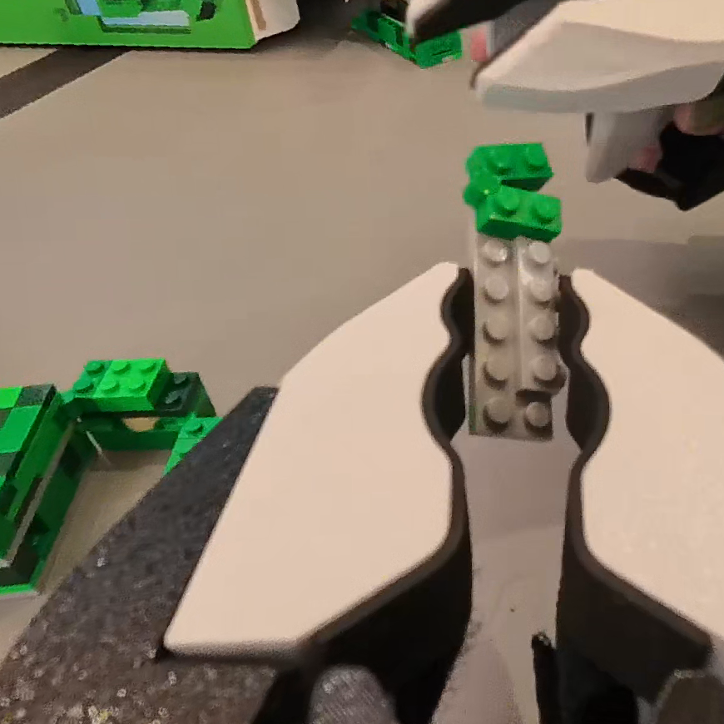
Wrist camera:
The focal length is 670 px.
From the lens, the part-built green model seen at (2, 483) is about 19.9cm away.
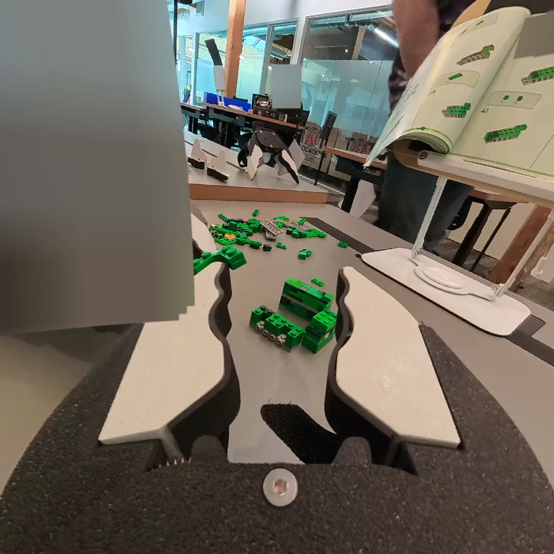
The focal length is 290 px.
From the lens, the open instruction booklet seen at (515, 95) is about 35.4cm away.
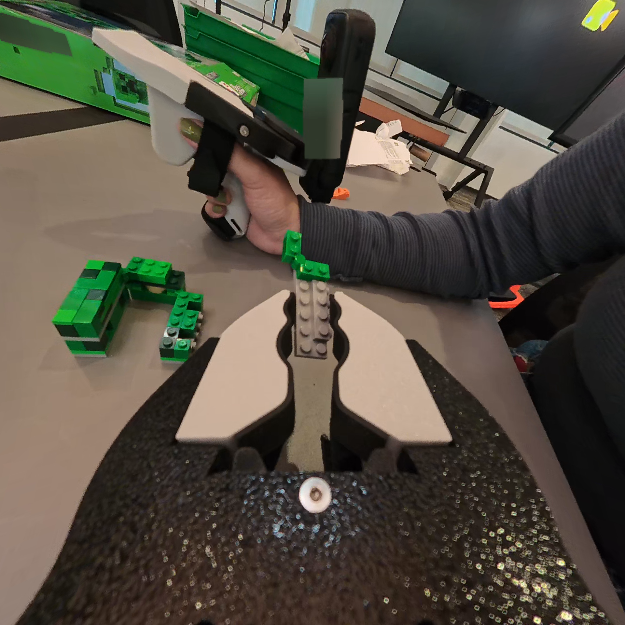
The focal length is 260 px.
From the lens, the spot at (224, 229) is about 24.9cm away.
